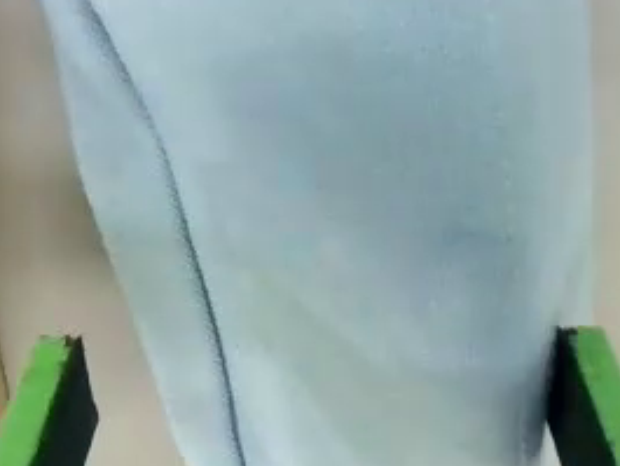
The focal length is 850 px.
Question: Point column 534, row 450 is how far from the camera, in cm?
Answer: 14.4

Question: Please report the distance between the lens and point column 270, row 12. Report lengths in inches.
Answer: 4.5

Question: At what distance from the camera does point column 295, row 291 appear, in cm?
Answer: 13.7

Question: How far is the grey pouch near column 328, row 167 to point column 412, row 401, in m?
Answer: 0.045

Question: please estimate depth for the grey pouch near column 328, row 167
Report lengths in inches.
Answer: 4.8

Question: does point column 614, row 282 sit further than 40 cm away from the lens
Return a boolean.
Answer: False

